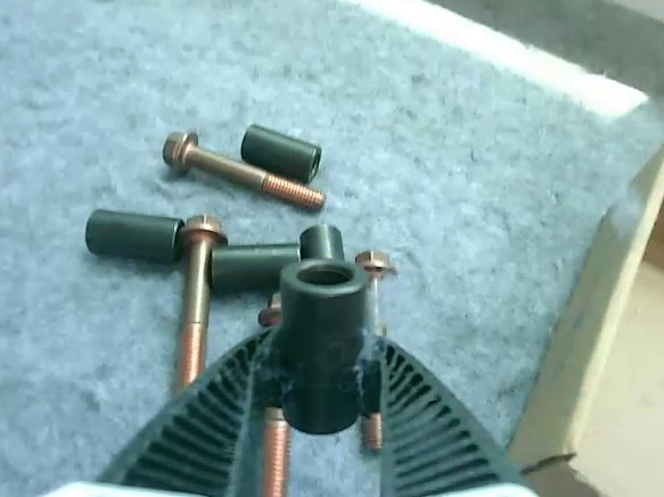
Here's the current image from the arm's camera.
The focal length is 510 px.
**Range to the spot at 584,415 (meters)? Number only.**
0.138

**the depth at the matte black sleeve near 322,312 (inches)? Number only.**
4.0

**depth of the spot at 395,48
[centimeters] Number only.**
31.2

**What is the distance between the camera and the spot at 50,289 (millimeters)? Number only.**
201

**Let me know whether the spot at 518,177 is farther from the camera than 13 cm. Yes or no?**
Yes

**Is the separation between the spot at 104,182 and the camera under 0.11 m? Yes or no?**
No

